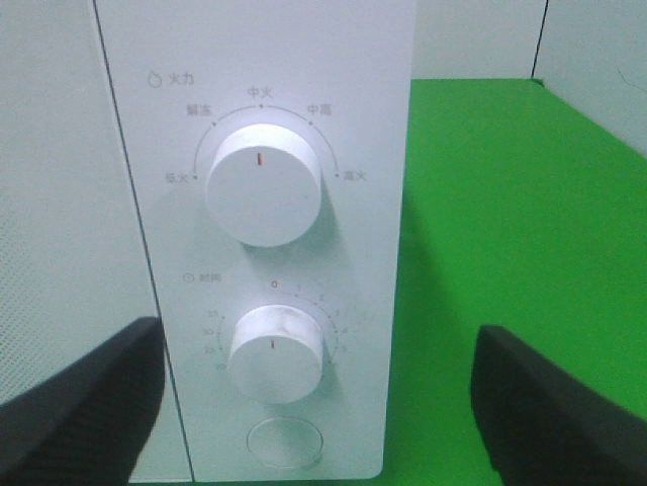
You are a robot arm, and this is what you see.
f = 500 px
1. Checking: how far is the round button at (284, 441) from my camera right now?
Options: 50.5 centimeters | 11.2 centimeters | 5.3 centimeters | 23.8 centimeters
23.8 centimeters
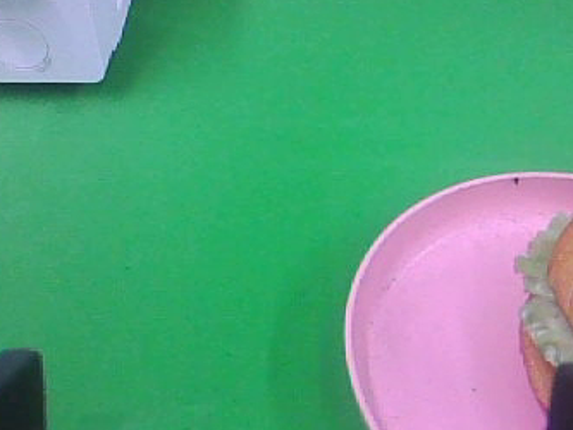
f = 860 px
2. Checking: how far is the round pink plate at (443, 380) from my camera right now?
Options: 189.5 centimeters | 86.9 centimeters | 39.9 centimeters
39.9 centimeters
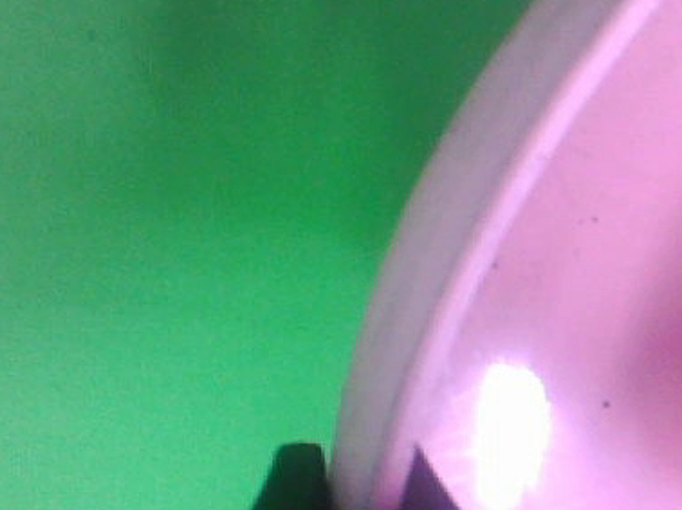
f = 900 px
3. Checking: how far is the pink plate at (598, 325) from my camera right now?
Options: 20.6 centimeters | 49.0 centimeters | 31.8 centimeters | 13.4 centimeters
13.4 centimeters
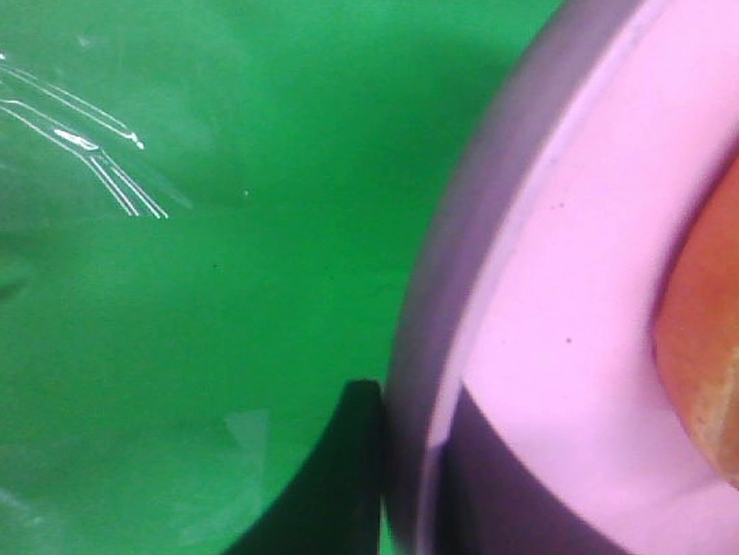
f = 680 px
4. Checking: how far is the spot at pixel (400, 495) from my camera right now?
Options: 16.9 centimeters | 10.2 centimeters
10.2 centimeters
